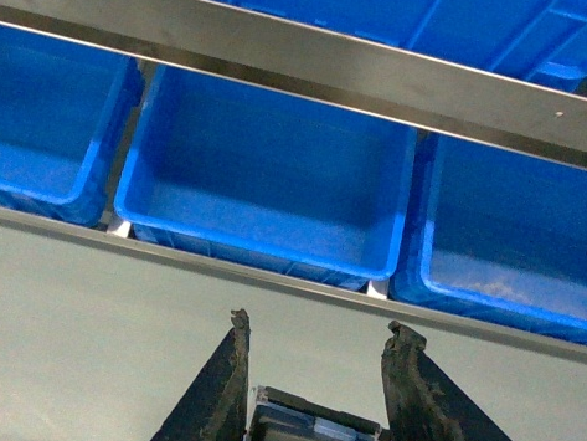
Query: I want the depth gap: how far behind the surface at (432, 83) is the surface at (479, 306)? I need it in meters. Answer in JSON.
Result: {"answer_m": 0.369}
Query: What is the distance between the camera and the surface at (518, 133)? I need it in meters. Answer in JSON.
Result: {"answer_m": 0.453}
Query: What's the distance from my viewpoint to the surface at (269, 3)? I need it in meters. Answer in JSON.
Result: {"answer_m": 0.368}
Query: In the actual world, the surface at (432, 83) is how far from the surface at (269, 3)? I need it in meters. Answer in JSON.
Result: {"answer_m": 0.145}
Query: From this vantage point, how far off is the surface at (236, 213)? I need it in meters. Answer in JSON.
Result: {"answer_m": 0.867}
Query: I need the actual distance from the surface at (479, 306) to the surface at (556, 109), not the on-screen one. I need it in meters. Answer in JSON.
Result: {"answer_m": 0.433}
